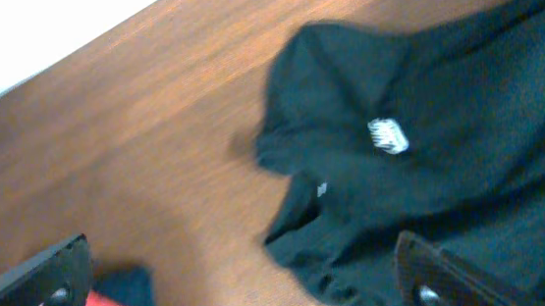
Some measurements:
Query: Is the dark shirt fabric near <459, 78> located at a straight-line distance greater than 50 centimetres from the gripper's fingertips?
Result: no
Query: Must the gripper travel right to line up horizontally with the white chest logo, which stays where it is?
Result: yes
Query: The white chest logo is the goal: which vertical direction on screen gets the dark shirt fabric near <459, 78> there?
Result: down
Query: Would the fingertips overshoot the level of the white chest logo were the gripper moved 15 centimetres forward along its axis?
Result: no
